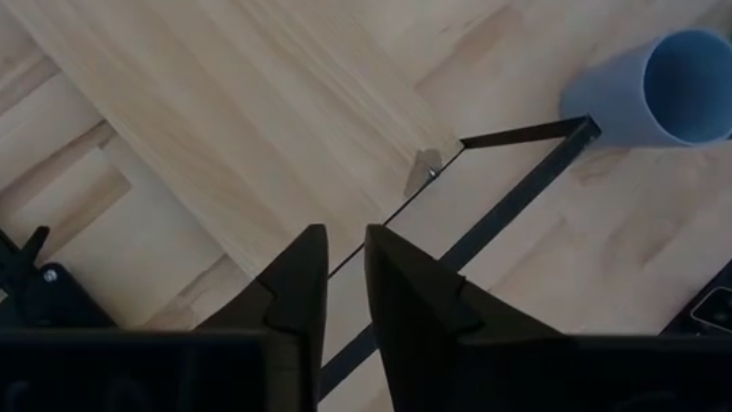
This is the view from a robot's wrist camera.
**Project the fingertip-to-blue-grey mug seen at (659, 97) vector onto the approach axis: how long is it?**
Roughly 29.1 centimetres.

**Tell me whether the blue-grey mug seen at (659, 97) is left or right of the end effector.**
Right!

